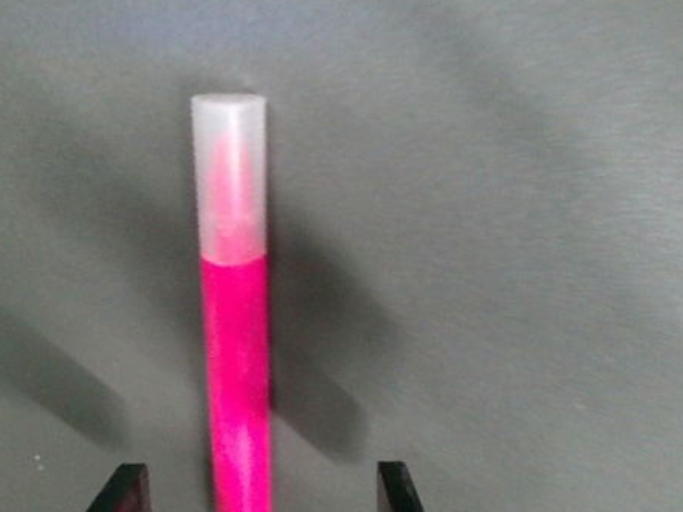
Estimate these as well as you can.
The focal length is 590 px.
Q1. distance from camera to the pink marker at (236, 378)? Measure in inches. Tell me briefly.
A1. The distance between the lens and the pink marker at (236, 378) is 5.9 inches.

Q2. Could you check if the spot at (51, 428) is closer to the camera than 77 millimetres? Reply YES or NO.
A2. NO

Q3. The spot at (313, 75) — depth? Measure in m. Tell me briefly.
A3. Looking through the camera, the spot at (313, 75) is about 0.131 metres away.

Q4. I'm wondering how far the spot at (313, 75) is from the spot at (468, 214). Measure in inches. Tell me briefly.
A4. From the spot at (468, 214) to the spot at (313, 75) it is 1.9 inches.

